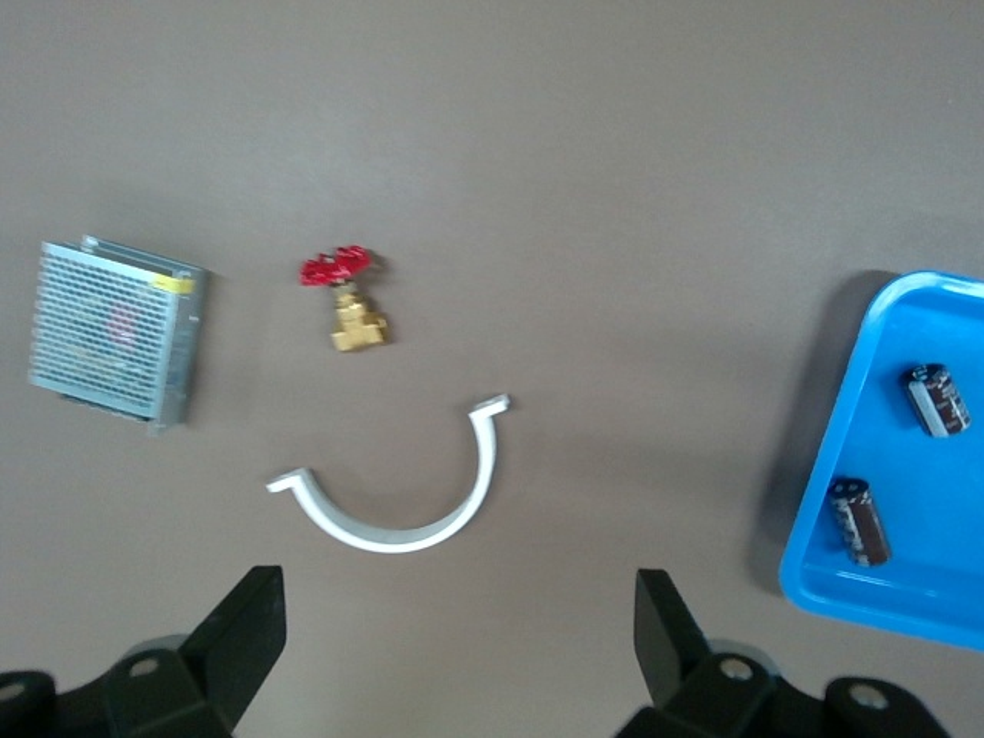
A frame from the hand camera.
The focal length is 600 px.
> In the camera image, which way should you not move to go from the white curved bracket toward the dark brown cylindrical electrolytic capacitor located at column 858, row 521, left or right?
left
> If the arm slides the dark brown cylindrical electrolytic capacitor to the left in the image, does that move it away from or toward the white curved bracket?
toward
